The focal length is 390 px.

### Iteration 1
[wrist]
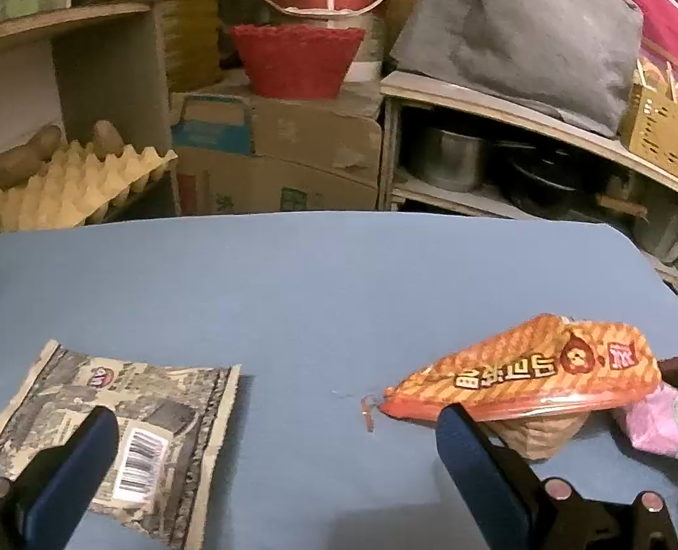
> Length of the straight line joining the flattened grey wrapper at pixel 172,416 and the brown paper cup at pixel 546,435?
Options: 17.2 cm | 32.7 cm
17.2 cm

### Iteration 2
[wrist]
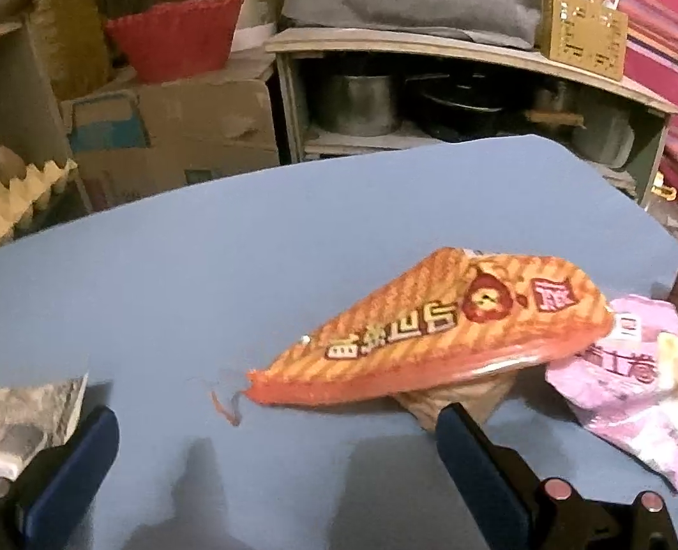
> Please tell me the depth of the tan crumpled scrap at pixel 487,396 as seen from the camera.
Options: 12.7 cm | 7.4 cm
12.7 cm
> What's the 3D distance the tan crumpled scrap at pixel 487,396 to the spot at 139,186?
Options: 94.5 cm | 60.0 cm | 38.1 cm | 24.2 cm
60.0 cm
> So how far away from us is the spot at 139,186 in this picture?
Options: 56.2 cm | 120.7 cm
56.2 cm

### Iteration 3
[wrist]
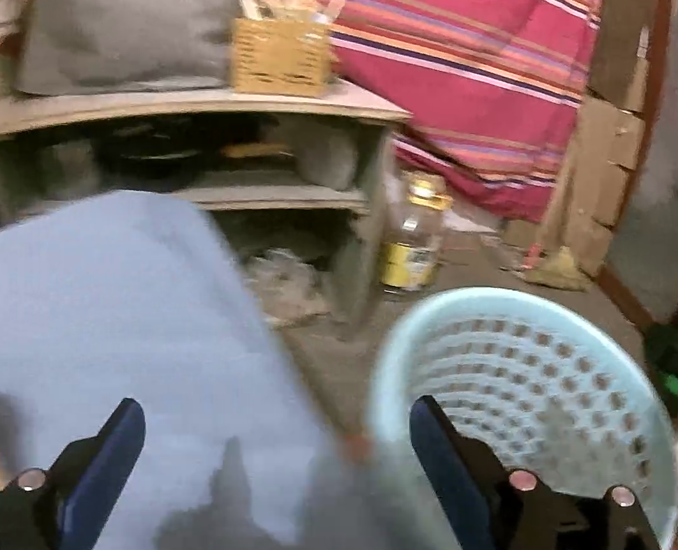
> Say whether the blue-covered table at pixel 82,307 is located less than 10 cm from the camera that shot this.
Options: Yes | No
No
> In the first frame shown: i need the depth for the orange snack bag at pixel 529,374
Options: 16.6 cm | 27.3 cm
16.6 cm
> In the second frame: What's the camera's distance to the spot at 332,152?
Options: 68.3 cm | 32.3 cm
68.3 cm
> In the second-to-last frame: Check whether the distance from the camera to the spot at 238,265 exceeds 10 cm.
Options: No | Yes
Yes
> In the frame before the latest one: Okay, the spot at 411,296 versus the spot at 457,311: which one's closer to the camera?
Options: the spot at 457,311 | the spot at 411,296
the spot at 457,311
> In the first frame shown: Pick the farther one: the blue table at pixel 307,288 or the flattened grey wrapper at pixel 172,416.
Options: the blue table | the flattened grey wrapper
the blue table
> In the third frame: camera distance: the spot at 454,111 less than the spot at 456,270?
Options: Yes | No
Yes
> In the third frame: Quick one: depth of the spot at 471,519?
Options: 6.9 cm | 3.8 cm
6.9 cm
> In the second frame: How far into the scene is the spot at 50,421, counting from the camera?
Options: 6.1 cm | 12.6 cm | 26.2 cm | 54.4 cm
12.6 cm
